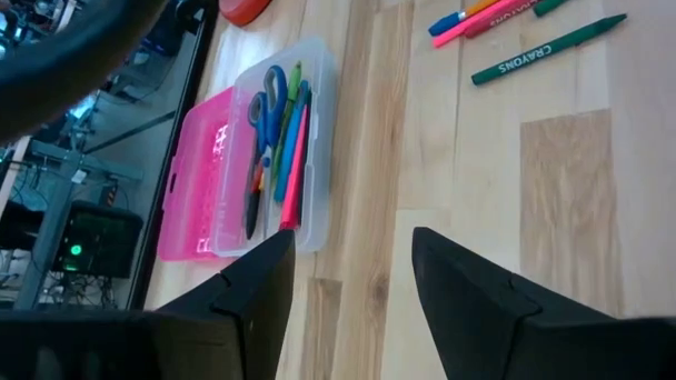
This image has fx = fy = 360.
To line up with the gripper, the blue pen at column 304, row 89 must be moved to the right in this image.
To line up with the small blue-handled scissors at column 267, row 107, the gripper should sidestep left.
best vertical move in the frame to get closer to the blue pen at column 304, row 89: up
